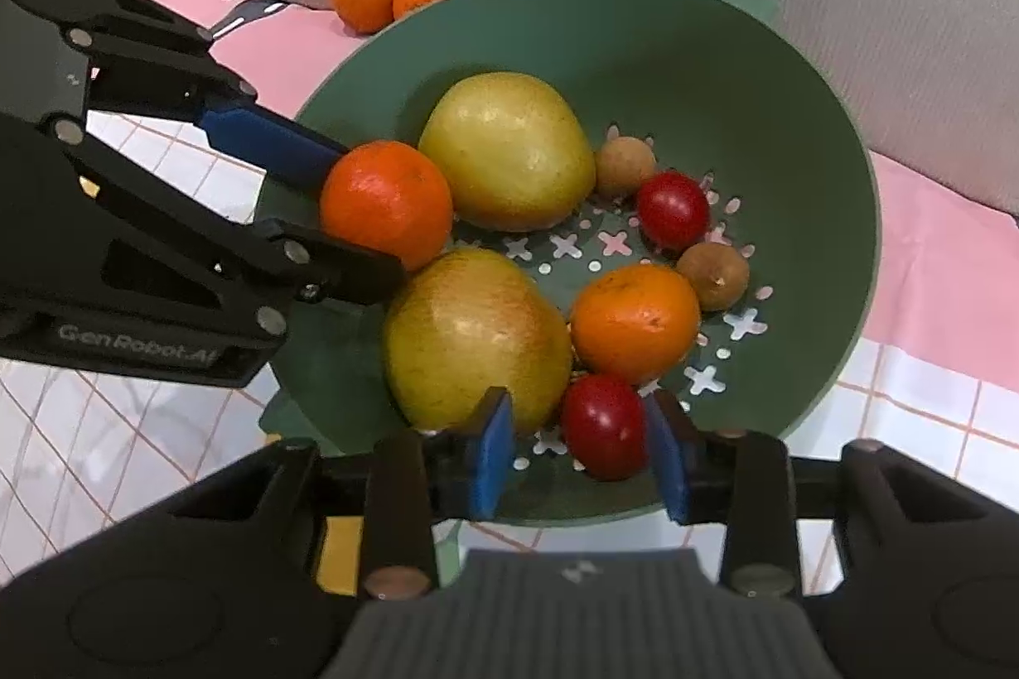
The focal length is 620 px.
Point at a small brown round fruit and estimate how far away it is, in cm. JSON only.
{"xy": [717, 269], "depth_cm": 21.3}
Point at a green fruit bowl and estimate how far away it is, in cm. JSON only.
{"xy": [657, 60], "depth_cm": 22.6}
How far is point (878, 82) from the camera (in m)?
0.256
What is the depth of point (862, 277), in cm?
15.4
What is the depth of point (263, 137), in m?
0.165
